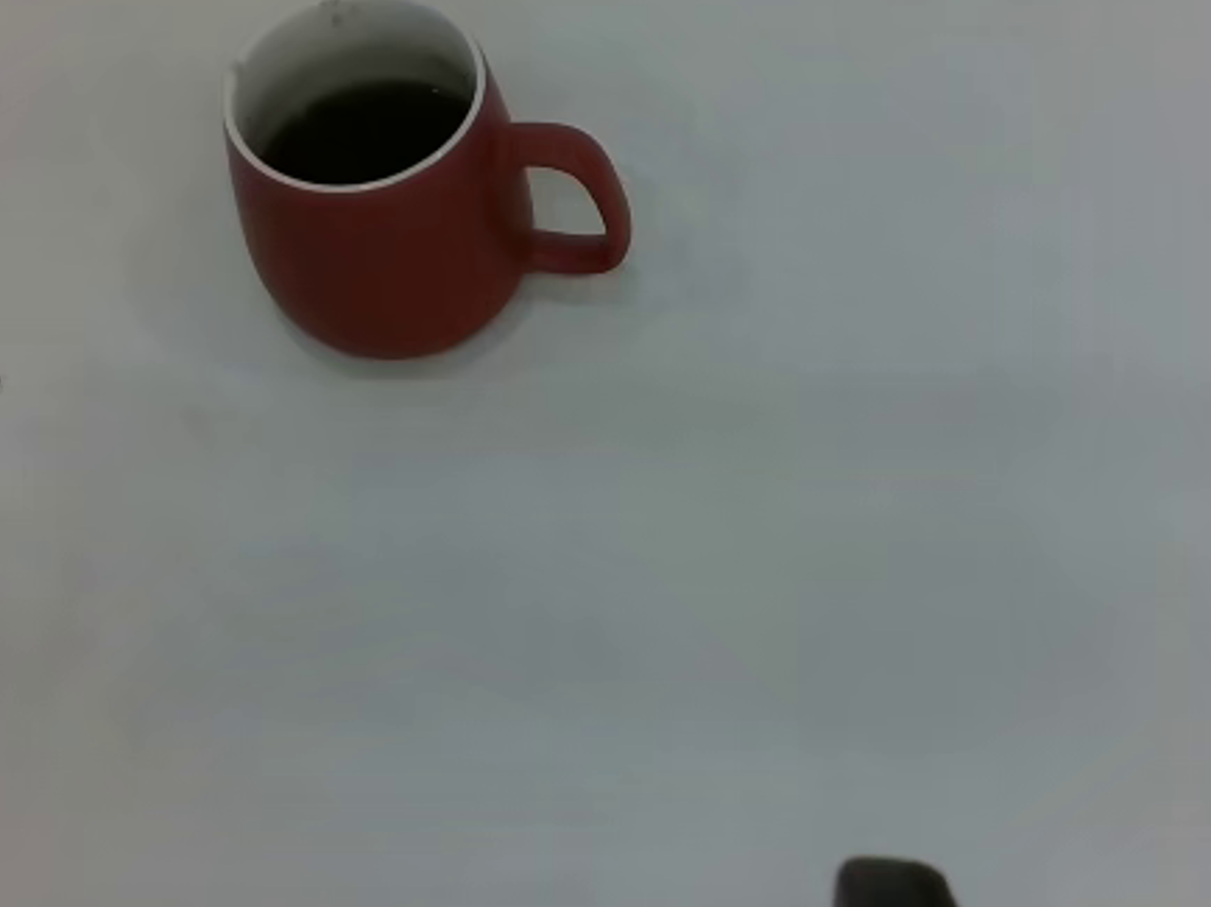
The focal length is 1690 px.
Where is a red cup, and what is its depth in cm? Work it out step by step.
Location: (392, 266)
Opposite edges: (329, 0), (485, 322)
Size in pixels = √((485 − 329)² + (322 − 0)²) = 358 px
Real size ≈ 11.3 cm
Depth = focal length × real size / size in pixels = 1690 × 11.3 / 358 = 53.3 cm
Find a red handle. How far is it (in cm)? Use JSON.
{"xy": [567, 149], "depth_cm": 53.7}
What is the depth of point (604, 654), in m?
0.506
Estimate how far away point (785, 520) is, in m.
0.524
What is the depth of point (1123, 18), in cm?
61.4
